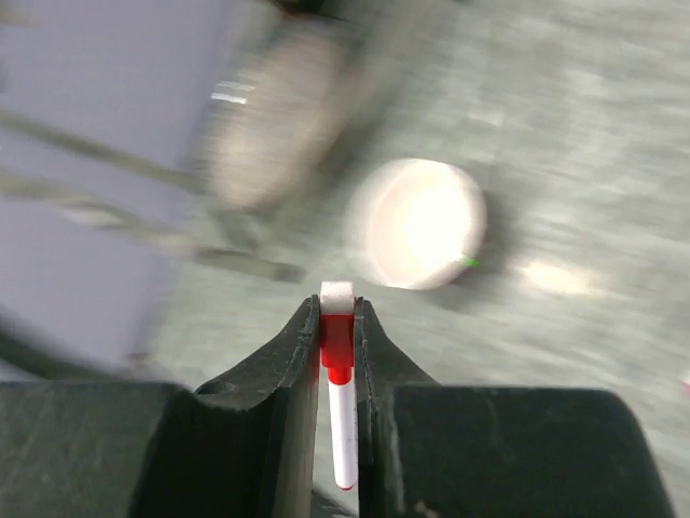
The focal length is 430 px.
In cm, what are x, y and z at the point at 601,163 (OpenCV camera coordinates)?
(19.8, -7.4, 33.5)

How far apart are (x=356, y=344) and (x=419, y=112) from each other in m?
0.39

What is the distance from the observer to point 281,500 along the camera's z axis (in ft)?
0.24

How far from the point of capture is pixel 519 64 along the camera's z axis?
1.277 ft

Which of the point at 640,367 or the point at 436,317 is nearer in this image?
the point at 640,367

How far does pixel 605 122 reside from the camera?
33.8 cm

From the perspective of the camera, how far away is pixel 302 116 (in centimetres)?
47.4

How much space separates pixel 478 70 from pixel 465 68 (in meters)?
0.01

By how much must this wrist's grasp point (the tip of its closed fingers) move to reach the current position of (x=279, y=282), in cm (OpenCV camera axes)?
(-8.6, 1.3, 37.9)

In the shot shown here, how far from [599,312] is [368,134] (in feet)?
0.98

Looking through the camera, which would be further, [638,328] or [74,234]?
[74,234]

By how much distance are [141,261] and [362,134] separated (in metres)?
0.47

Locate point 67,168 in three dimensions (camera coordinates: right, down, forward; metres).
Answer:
(-0.423, -0.130, 0.620)

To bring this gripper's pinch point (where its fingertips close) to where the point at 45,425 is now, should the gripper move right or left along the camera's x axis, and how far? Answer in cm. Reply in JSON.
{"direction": "left", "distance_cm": 1.8}

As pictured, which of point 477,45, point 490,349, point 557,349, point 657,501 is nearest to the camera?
point 657,501

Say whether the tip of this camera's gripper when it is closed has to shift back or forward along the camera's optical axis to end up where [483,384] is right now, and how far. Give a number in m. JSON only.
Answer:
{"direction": "forward", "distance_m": 0.212}

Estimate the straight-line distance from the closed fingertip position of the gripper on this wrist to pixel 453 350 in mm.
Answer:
259

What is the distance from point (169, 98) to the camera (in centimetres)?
71.0

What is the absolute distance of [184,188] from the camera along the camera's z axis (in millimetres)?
694

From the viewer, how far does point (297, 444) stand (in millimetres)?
84

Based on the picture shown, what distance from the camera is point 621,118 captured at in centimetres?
33.1

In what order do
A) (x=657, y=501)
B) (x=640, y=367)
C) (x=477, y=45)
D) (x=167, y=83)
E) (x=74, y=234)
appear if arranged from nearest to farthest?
(x=657, y=501) < (x=640, y=367) < (x=477, y=45) < (x=74, y=234) < (x=167, y=83)

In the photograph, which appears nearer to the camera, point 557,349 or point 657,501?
point 657,501

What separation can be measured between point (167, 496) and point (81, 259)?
74.2 cm

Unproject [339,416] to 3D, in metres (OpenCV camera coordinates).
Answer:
(-0.006, 0.066, 0.175)

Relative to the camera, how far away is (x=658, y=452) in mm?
284

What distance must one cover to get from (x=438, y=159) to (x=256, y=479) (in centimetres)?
39.8
